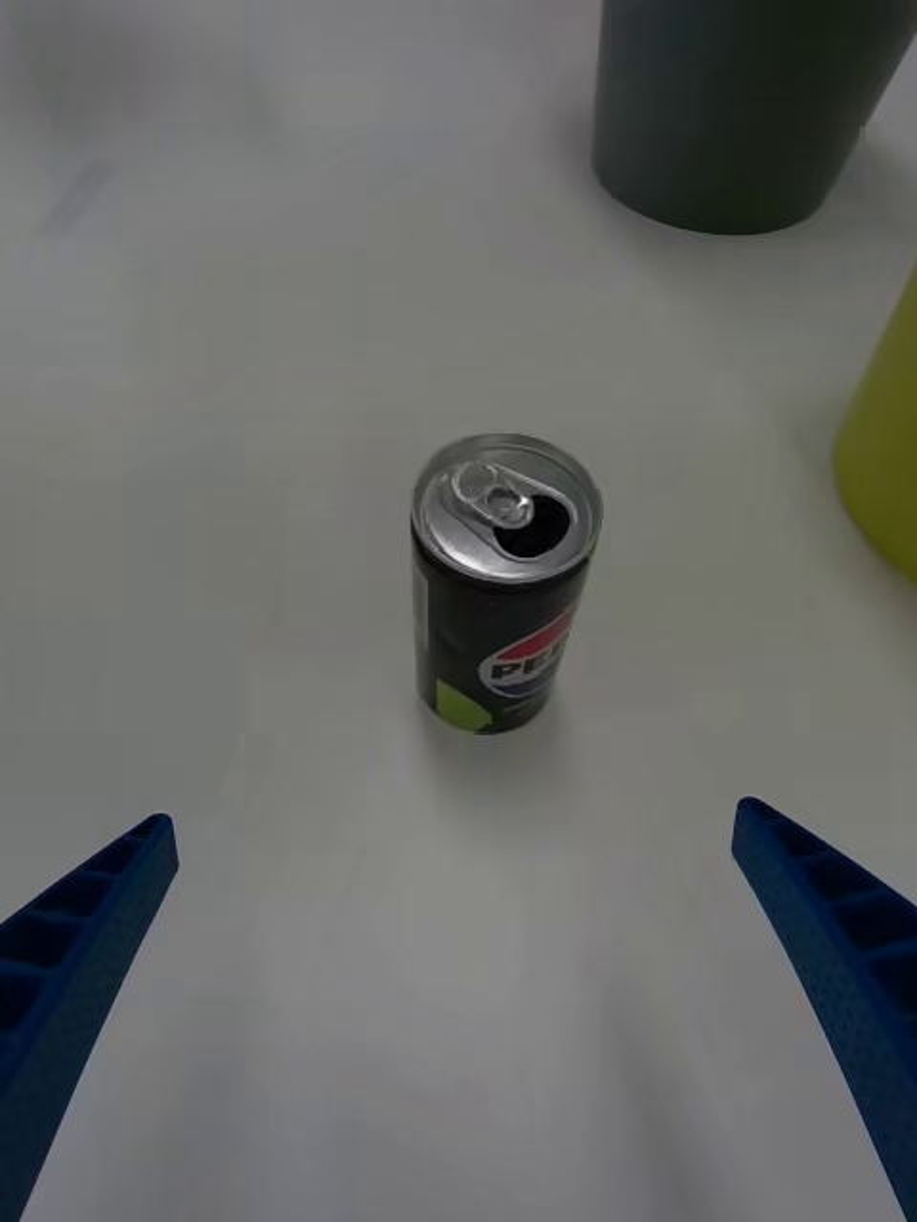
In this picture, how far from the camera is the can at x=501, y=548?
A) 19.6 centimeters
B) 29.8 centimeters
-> A
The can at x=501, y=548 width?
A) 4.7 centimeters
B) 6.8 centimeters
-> A
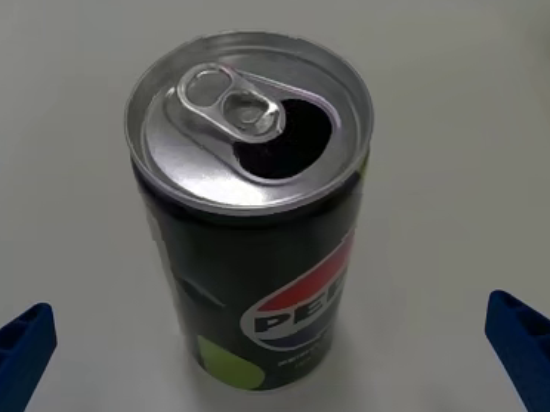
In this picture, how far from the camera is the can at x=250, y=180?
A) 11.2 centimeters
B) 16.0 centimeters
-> A
